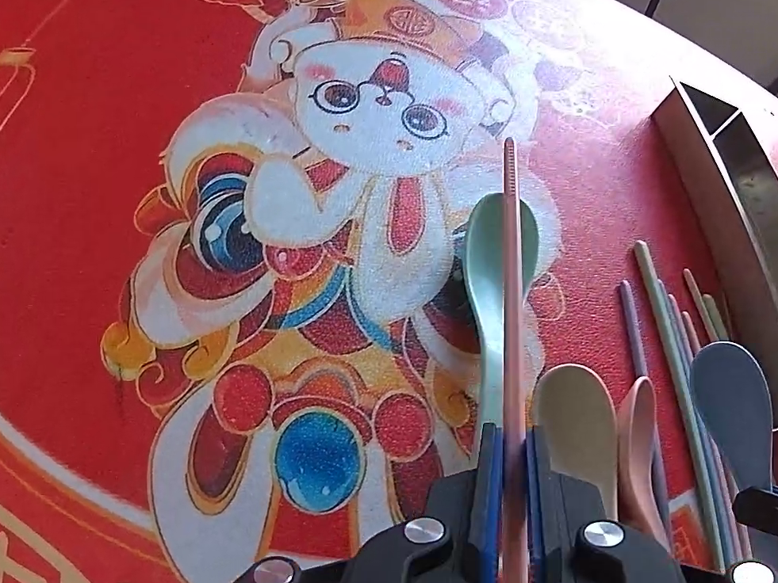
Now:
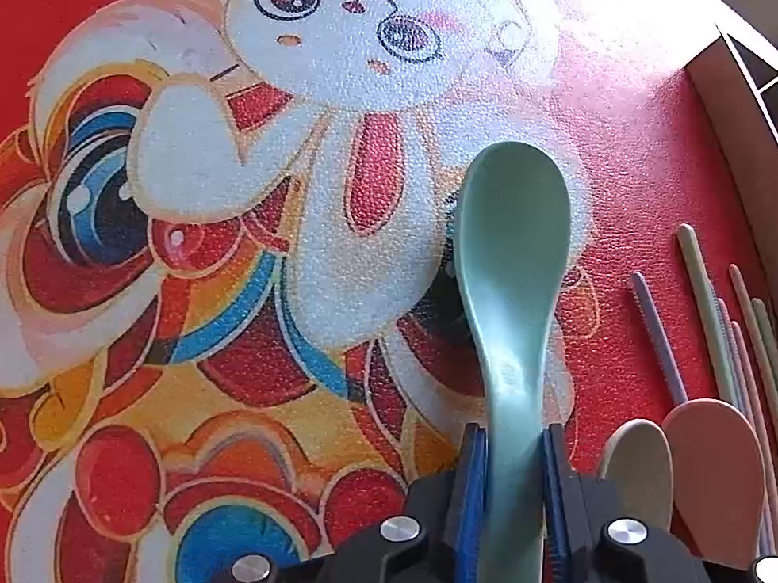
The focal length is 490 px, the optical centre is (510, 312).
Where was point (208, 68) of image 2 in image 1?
[289, 149]
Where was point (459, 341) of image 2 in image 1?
[464, 319]
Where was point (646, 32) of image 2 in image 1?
[616, 90]
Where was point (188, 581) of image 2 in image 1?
[284, 460]
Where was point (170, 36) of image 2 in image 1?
[259, 126]
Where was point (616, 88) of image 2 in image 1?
[585, 141]
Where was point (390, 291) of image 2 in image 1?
[418, 289]
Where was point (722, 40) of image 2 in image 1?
[676, 90]
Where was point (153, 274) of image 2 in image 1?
[268, 277]
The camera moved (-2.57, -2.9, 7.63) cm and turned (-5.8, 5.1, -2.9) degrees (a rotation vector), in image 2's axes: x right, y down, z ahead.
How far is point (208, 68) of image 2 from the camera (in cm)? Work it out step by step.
Match in image 1: (289, 149)
Lens distortion: too large to triangulate
Depth by eye ≈ 12.3 cm
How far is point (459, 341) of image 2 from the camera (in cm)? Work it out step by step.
Match in image 1: (464, 319)
Lens distortion: small
With the camera's turn undone = (464, 319) rotated by (5.8, -5.1, 2.9) degrees = (420, 266)
Disparity in y = 266 - 341 = -75 px
Pixels from centre = 266 - 312 = -46 px
Depth = (focal length × move down - pixels from centre × move ahead) / disparity = (490 × (-2.9) - (-46) × 7.63) / (-75) = (-1421 - (-350.98)) / (-75) = -1070.02 / (-75) = 14.3 cm
